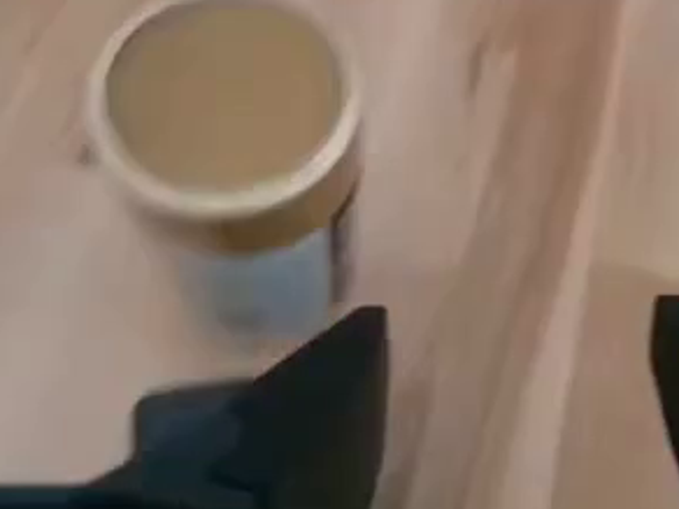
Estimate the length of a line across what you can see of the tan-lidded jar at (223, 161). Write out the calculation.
True size ~ 5.1 cm
Endpoints: (101, 161), (356, 161)
Size in the image = 356 - 101 = 255 px
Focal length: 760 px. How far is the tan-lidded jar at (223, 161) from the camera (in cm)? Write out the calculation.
Depth = focal length * true size / size in the image = 760 * 5.1 / 255 = 15.2 cm
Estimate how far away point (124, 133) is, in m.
0.154
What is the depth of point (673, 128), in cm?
30.7
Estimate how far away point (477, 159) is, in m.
0.290
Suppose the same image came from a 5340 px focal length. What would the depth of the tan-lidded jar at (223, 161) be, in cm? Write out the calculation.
Depth = focal length * true size / size in the image = 5340 * 5.1 / 255 = 106.8 cm
